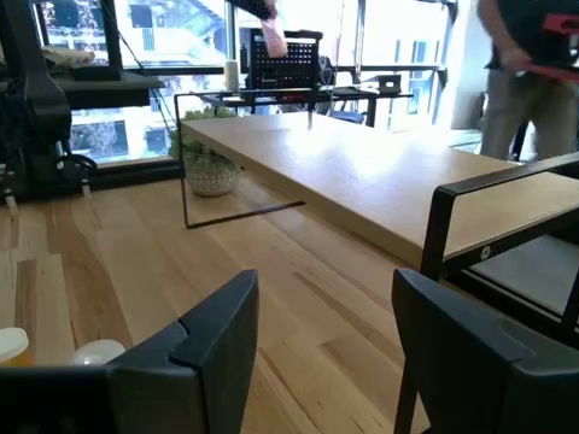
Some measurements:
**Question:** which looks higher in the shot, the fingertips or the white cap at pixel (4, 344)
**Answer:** the fingertips

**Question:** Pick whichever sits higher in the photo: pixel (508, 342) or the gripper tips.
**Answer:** the gripper tips

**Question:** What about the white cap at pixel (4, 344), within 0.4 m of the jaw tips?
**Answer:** yep

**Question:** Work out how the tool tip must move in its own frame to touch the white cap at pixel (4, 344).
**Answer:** 0.193 m left; 0.104 m down; 0.103 m forward

